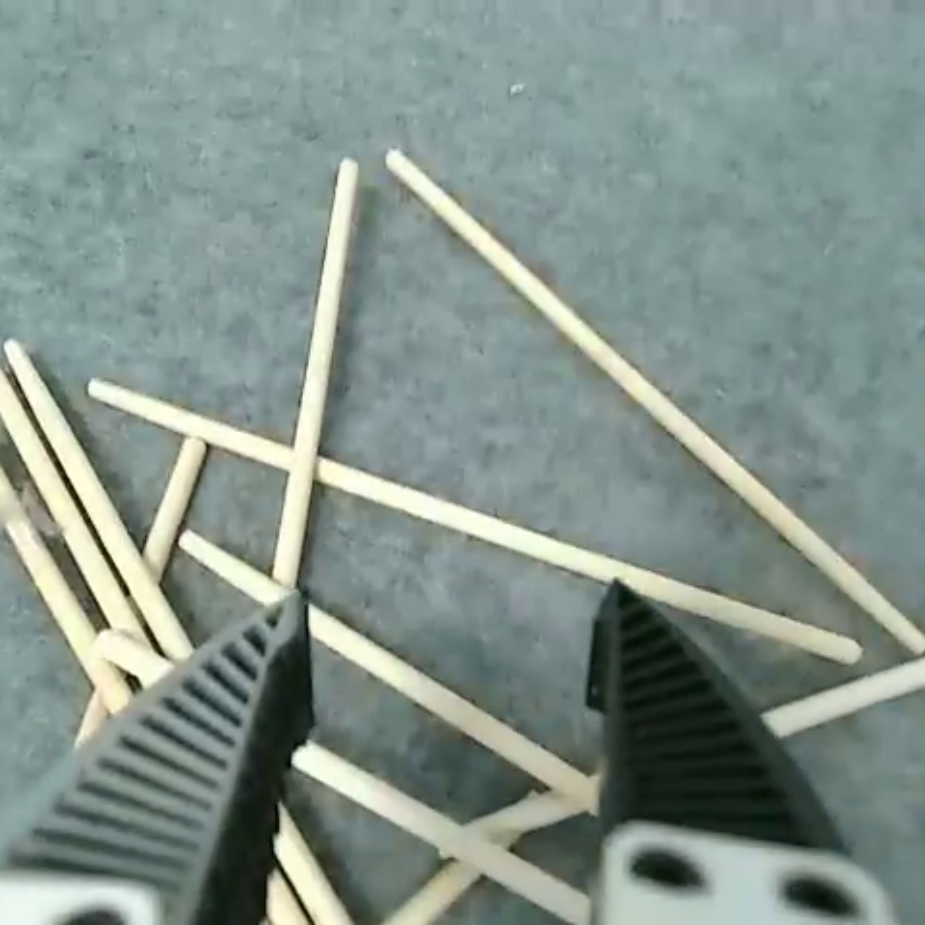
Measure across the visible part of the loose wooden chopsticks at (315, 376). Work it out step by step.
Physical size: about 9.0 cm
Edge pixels: (284, 583), (349, 159)
Size in pixels = sqrt((349 - 284)^2 + (583 - 159)^2) = 429 px
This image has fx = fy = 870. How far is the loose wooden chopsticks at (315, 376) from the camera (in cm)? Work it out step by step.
Depth = focal length * physical size / size in pixels = 870 * 9.0 / 429 = 18.3 cm
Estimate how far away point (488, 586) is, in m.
0.167
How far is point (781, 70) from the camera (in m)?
0.197
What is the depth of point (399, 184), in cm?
18.9
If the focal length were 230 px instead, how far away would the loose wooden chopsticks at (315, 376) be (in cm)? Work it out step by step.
Depth = focal length * physical size / size in pixels = 230 * 9.0 / 429 = 4.8 cm
